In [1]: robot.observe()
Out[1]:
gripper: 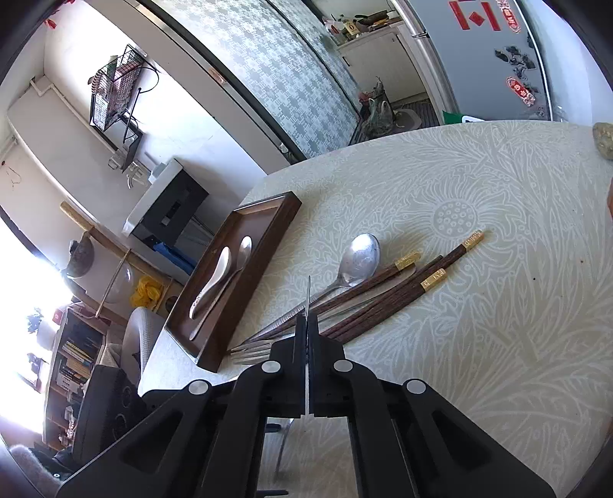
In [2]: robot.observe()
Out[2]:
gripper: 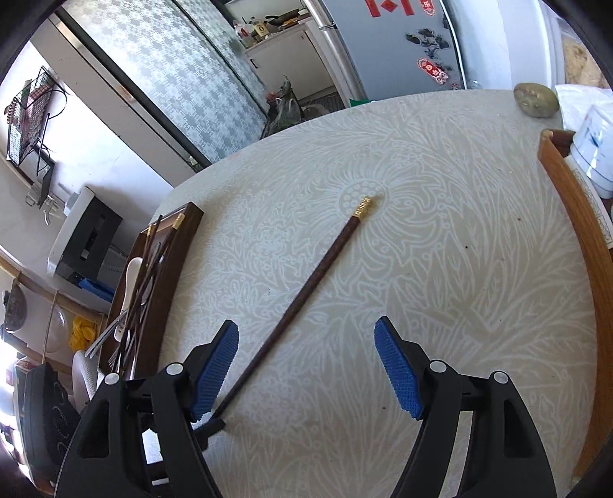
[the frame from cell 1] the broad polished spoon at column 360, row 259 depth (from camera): 20.7 cm
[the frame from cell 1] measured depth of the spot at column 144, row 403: 13.2 cm
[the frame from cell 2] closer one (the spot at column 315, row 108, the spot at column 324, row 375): the spot at column 324, row 375
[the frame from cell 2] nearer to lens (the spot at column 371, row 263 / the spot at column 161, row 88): the spot at column 371, row 263
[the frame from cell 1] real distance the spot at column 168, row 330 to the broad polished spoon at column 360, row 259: 34.5 cm
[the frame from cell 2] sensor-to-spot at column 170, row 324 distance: 23.8 cm
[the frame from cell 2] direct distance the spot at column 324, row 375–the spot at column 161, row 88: 117.1 cm
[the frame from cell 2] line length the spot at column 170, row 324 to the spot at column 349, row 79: 79.6 cm
